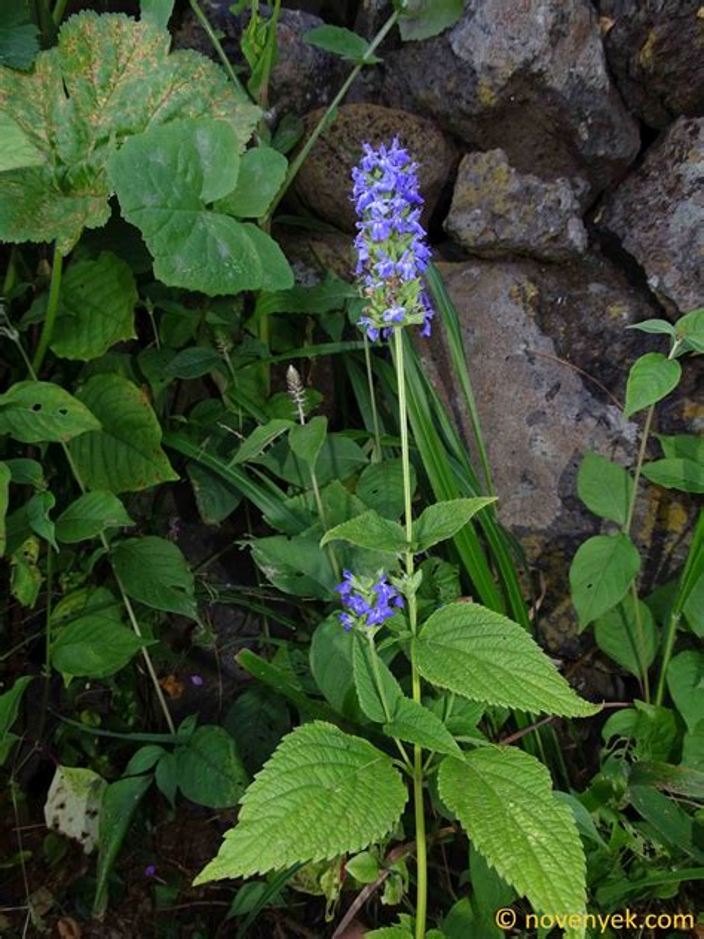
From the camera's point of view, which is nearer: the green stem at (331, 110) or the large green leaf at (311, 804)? The large green leaf
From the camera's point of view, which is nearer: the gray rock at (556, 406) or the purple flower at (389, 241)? The purple flower
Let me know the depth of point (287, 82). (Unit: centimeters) 90.8 cm
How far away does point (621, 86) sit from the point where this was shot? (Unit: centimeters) 86.7 cm
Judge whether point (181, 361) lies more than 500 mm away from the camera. Yes
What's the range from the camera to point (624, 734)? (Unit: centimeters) 76.0 cm
